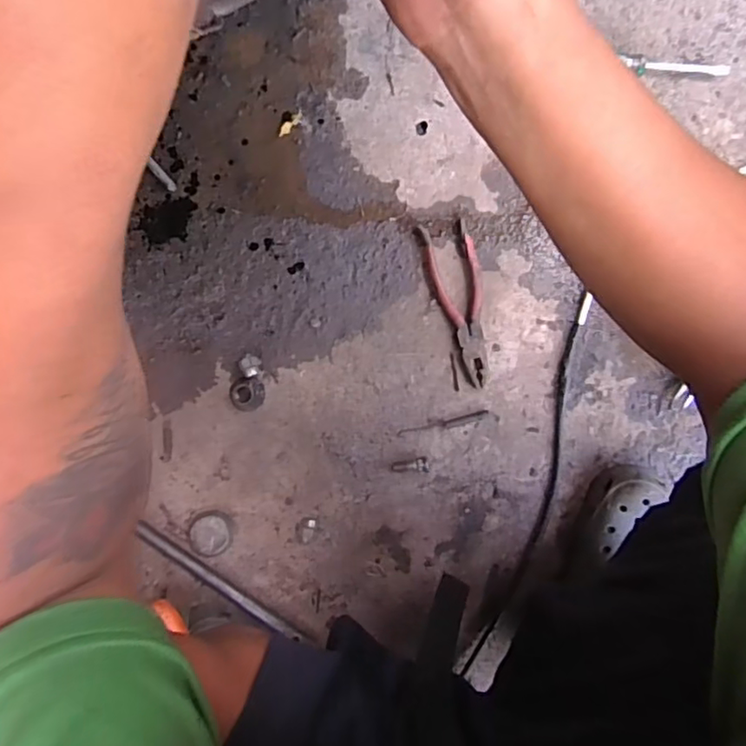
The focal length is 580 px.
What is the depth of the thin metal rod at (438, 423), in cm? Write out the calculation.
Edges: (397, 435), (489, 414)
Physical size ≈ 11.0 cm
Apparent size = sqrt((489 - 397)^2 + (435 - 414)^2) = 94 px
Distance = focal length * physical size / apparent size = 580 * 11.0 / 94 = 67.9 cm
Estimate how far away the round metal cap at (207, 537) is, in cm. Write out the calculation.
Edges: (209, 511), (209, 558)
Physical size ≈ 5.5 cm
Apparent size = 558 - 511 = 47 px
Distance = focal length * physical size / apparent size = 580 * 5.5 / 47 = 67.9 cm
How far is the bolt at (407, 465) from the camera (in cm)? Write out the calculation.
Edges: (390, 465), (429, 465)
Physical size ≈ 4.4 cm
Apparent size = 429 - 390 = 39 px
Distance = focal length * physical size / apparent size = 580 * 4.4 / 39 = 65.4 cm
